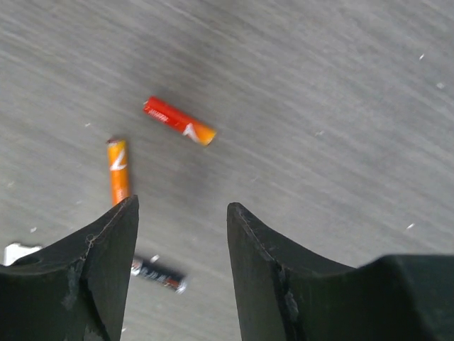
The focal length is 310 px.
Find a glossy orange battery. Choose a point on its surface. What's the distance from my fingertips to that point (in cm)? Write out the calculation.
Where the fingertips would meet: pixel (181, 206), depth ≈ 14.9 cm
Glossy orange battery: pixel (159, 110), depth ≈ 17.2 cm
Ahead = object depth − fingertip depth = 17.2 − 14.9 = 2.3 cm
Right of the fingertips ≈ -1.2 cm
Down from the fingertips ≈ -5.1 cm
Straight-line distance = √(ahead² + right² + down²) = √(2.3² + (-1.2)² + (-5.1)²) = 5.7 cm
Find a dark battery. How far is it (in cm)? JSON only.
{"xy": [147, 270], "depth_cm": 19.9}
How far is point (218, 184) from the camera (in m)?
0.19
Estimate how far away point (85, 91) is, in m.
0.18
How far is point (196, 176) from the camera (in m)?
0.19
